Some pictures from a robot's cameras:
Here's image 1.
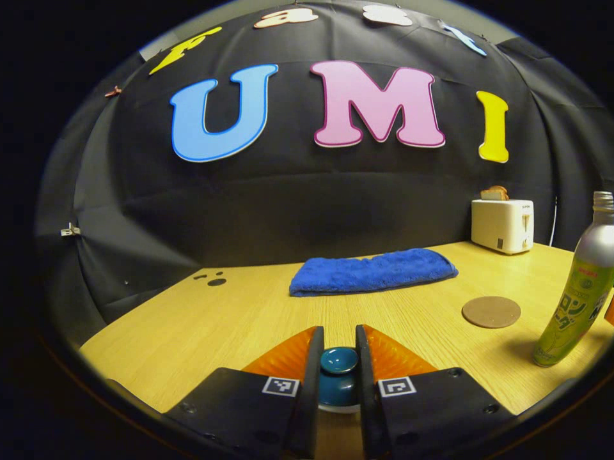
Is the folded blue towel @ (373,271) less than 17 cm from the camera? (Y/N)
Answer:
N.
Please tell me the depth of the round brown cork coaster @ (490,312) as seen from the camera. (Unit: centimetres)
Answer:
It's roughly 18.1 cm from the lens.
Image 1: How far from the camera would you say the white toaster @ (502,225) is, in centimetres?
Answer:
The depth is 36.9 cm.
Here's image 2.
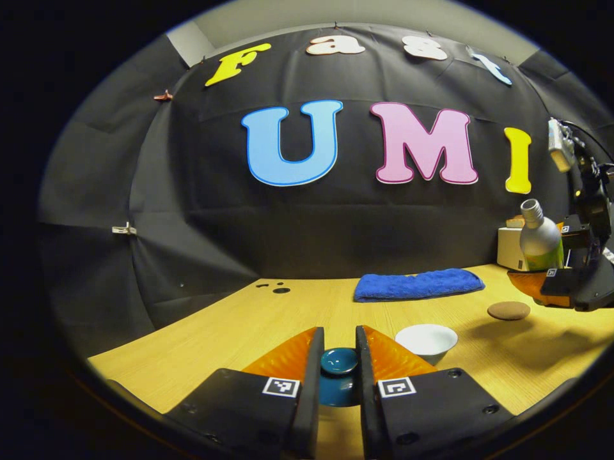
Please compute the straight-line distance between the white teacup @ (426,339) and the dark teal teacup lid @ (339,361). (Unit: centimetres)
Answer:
I get 19.9 cm.
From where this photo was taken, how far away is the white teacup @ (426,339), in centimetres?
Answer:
Roughly 20.5 cm.
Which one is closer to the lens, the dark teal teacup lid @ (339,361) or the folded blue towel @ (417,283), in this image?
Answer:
The dark teal teacup lid sits closer.
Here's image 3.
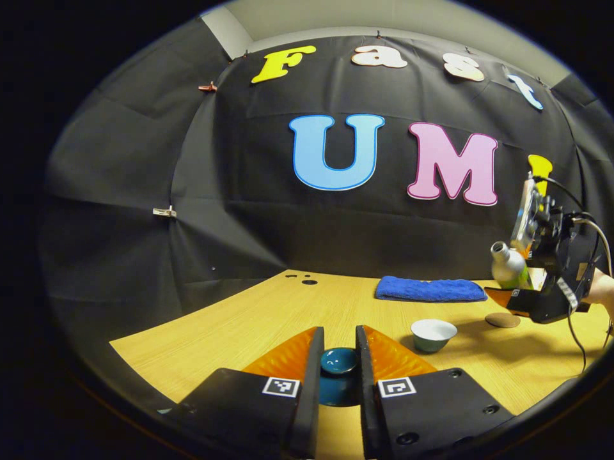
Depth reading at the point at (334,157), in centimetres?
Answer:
Close to 67.1 cm.
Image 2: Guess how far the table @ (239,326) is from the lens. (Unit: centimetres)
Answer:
Depth: 37.0 cm.
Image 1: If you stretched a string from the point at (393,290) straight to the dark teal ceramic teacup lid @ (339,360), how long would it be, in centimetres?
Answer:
My estimate is 30.0 cm.
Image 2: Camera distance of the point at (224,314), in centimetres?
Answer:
Roughly 42.9 cm from the viewpoint.
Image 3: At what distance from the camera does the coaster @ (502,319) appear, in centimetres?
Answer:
The coaster @ (502,319) sits about 26.5 cm away.
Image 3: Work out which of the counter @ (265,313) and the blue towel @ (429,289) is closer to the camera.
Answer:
Pretty sure it's the counter.
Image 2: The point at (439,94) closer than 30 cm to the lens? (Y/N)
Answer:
N.
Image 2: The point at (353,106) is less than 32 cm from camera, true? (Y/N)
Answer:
N.
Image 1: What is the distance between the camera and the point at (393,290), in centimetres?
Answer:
It's roughly 35.4 cm from the lens.
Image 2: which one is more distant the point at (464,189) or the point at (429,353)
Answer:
The point at (464,189) is further away.
